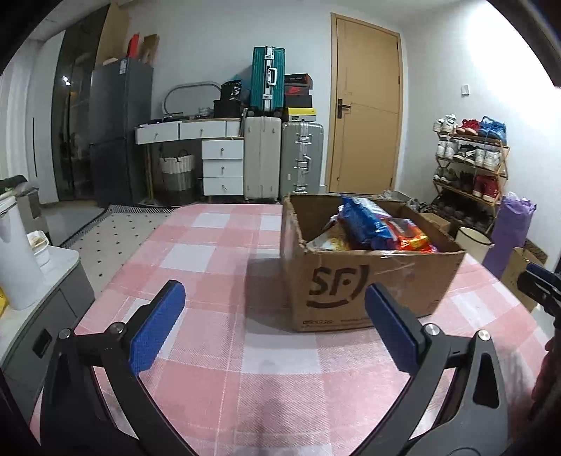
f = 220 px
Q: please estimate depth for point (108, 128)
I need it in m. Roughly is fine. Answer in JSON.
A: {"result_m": 1.40}
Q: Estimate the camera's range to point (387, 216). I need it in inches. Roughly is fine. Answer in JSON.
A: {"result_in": 10}
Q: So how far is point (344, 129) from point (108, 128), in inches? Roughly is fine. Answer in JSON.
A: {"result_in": 95}
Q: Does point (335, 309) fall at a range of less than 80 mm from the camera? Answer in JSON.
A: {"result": false}
